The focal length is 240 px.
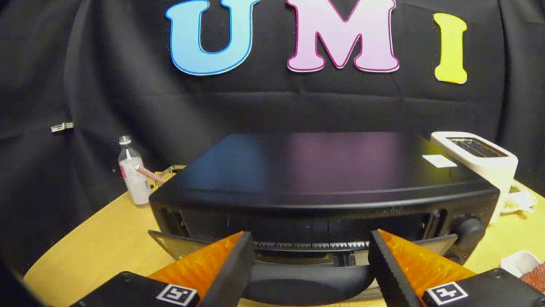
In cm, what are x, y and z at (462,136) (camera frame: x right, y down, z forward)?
(38.2, -3.4, 37.3)

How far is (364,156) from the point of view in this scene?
0.260m

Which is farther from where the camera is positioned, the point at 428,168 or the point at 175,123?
the point at 175,123

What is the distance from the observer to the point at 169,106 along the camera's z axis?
0.731 metres

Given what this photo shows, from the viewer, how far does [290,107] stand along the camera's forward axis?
712 mm

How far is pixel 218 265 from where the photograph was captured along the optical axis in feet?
0.359

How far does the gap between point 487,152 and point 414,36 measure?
54.2 centimetres

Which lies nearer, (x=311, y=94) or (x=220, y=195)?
(x=220, y=195)

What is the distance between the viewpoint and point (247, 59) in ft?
2.215

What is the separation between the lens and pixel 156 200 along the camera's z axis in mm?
196

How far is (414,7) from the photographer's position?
55.3cm

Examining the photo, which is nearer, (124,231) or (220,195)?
(220,195)

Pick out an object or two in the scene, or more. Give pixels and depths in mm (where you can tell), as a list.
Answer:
- clear bottle [132,171]
- black toaster oven [318,175]: 223 mm
- white toaster [481,157]: 285 mm
- small white dish [518,262]

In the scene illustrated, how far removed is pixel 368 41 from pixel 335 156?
0.576 metres

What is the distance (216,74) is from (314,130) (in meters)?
0.369

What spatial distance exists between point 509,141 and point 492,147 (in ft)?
2.198

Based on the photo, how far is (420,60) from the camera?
2.023 feet

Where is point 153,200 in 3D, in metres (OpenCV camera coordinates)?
(-0.111, 0.050, 0.197)
